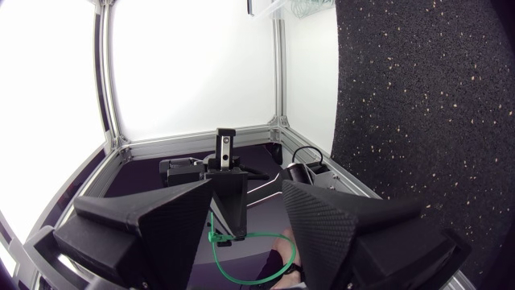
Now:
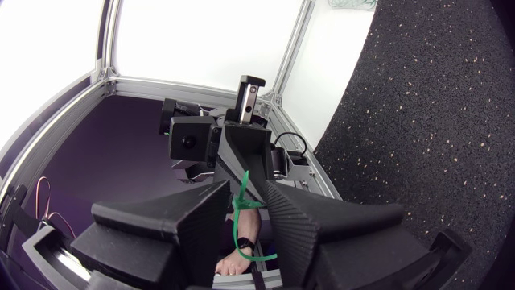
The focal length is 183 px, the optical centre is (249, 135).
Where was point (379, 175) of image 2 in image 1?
[394, 152]
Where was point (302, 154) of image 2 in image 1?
[321, 162]
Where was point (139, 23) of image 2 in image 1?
[135, 89]
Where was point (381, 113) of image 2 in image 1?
[375, 96]
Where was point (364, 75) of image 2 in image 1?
[348, 69]
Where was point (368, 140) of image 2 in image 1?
[373, 126]
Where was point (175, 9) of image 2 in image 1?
[162, 68]
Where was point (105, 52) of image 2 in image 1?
[112, 124]
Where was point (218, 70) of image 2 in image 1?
[220, 112]
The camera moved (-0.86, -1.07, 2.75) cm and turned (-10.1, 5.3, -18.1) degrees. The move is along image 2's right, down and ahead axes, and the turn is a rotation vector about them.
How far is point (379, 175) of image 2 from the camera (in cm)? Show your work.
In image 1: (394, 152)
Lens distortion: too large to triangulate
Depth ≈ 28.7 cm
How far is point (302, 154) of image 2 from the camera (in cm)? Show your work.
In image 1: (321, 162)
Lens distortion: small
With the camera's turn undone = (321, 162) rotated by (10.1, -5.3, 18.1) degrees = (295, 147)
Parallax in x = 295 − 302 = -7 px, too small to triangulate
Depth ≈ 49.2 cm
